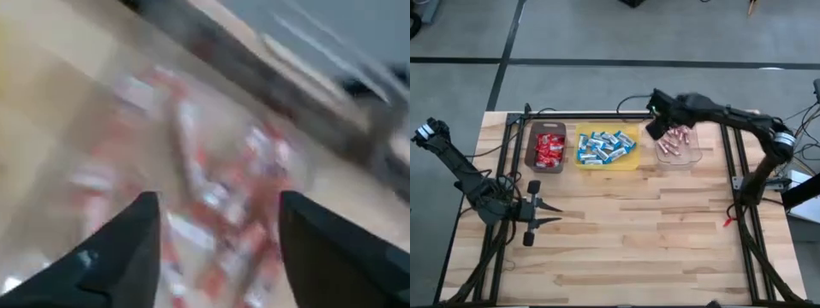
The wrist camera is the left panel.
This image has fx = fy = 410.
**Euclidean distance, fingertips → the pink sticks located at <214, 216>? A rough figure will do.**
approximately 16 cm

